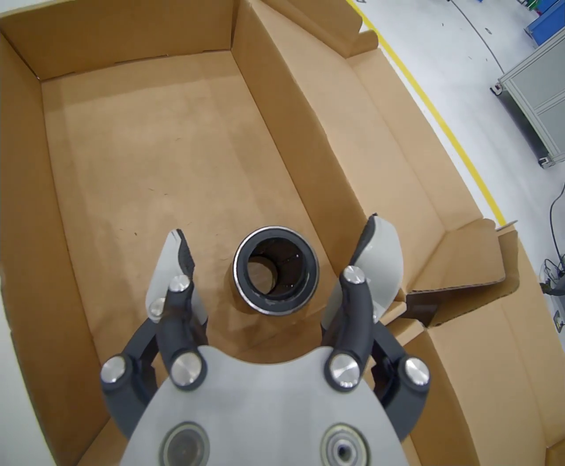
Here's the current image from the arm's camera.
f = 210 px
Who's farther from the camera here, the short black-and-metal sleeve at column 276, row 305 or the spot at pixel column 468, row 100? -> spot at pixel column 468, row 100
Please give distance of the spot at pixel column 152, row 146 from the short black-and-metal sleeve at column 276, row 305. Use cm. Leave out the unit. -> 18.2
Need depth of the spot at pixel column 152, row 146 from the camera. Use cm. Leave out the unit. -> 19.3
